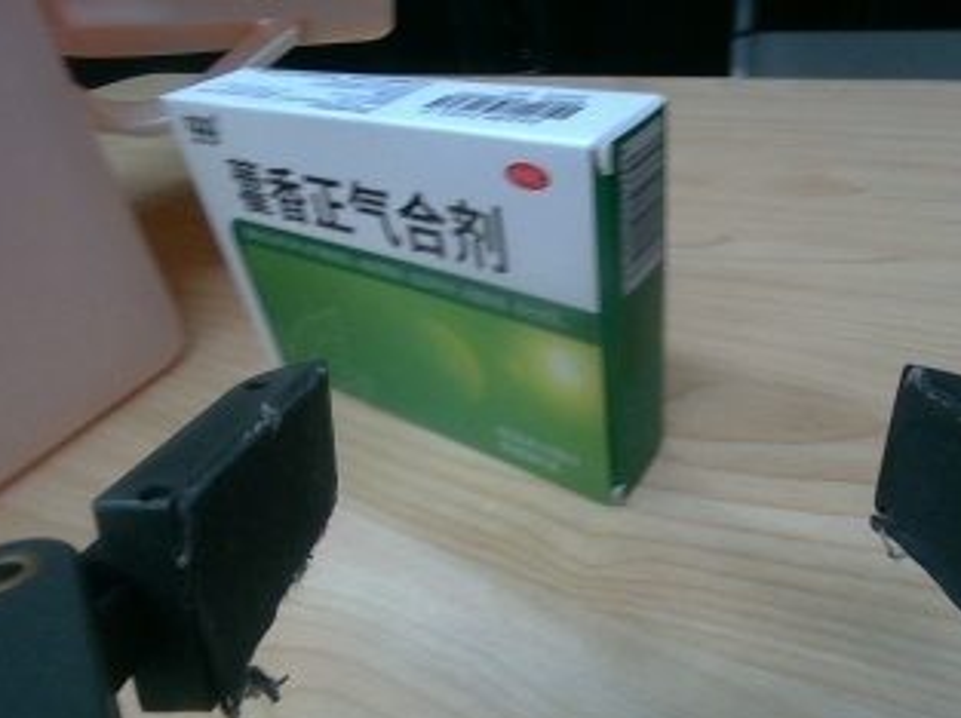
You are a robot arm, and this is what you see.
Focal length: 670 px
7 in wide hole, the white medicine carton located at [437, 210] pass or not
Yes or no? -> yes
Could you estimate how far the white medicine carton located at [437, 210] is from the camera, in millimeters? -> 146 mm or so.
